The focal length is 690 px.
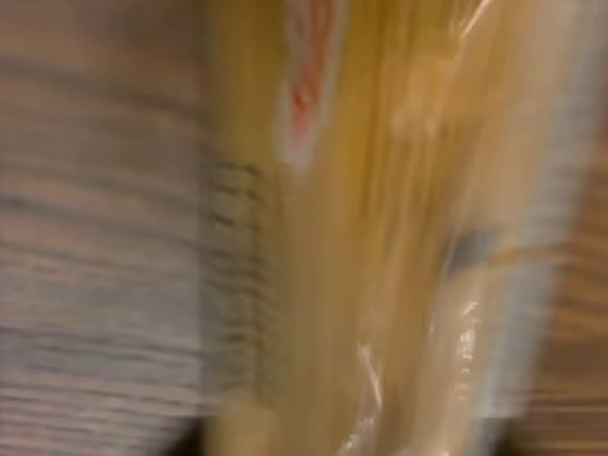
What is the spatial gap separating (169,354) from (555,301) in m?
0.10

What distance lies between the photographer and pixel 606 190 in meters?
0.17

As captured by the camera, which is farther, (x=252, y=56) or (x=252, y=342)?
(x=252, y=342)

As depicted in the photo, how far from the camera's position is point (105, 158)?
15.3cm

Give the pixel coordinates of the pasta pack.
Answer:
[374, 205]

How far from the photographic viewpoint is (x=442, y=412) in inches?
7.55

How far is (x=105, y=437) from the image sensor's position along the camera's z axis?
18.5 centimetres

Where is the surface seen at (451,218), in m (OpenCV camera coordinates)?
(0.036, -0.002, 0.167)

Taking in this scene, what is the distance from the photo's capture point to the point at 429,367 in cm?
18.4

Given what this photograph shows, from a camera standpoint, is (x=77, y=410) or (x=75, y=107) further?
(x=77, y=410)

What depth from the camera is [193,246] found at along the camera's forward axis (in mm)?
165

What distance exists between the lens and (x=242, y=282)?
0.17 m

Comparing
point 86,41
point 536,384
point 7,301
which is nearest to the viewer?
point 86,41

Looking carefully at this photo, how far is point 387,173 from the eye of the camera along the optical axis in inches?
6.20

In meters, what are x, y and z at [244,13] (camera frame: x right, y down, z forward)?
(-0.012, -0.044, 0.141)

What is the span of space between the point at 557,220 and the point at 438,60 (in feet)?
0.18

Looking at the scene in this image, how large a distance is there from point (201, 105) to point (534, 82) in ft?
0.25
